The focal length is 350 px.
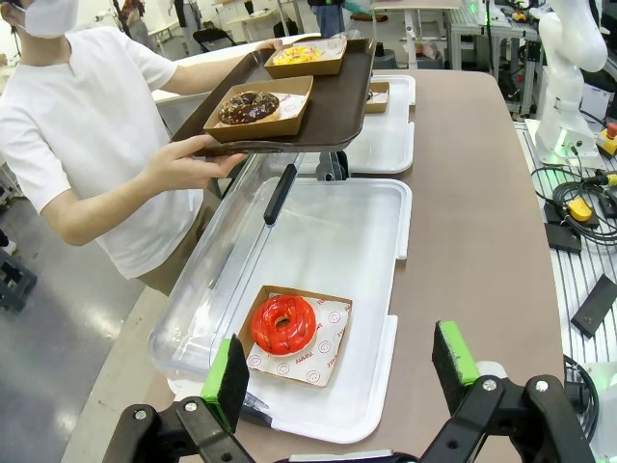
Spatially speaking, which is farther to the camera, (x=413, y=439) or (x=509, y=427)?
(x=413, y=439)

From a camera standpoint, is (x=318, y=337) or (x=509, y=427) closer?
(x=509, y=427)

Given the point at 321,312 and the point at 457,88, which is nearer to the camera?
the point at 321,312

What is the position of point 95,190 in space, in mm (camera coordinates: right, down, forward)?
(-369, -79, 533)

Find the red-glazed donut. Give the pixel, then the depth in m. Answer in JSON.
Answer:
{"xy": [282, 323], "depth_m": 0.477}

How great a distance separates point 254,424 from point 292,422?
63 millimetres

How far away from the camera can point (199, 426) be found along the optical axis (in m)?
0.09

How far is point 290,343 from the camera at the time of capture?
1.478 feet

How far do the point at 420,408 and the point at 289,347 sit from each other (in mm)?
190

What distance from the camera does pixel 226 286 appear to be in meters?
0.57

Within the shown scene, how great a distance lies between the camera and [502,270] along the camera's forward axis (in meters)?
0.49

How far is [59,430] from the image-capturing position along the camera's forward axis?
4.199ft

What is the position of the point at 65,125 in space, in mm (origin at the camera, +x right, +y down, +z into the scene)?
(-404, -184, 466)

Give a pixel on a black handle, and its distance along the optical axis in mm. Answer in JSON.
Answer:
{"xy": [281, 194], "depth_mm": 399}

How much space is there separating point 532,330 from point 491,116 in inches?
22.58

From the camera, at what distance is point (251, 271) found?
0.58 m

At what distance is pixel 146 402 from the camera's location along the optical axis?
45.7 cm

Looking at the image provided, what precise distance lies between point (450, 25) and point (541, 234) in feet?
6.69

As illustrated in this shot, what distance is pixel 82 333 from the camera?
169.6cm
